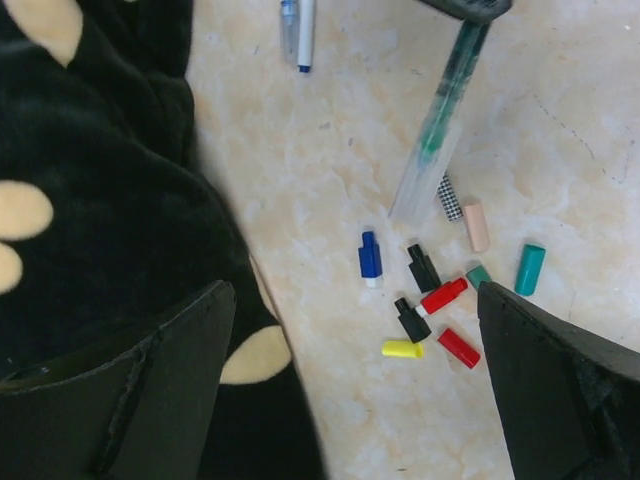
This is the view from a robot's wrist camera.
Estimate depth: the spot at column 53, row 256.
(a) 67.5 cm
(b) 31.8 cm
(b)
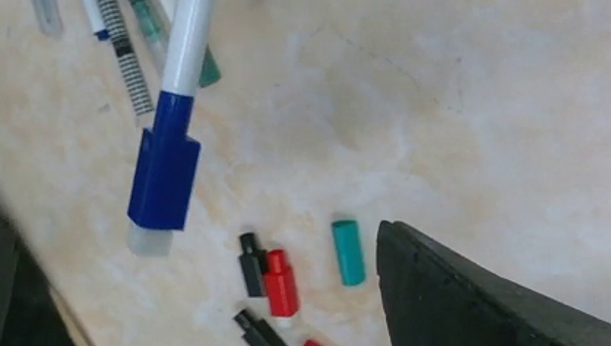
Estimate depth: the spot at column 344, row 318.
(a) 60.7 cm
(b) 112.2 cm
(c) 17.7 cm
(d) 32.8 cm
(d)
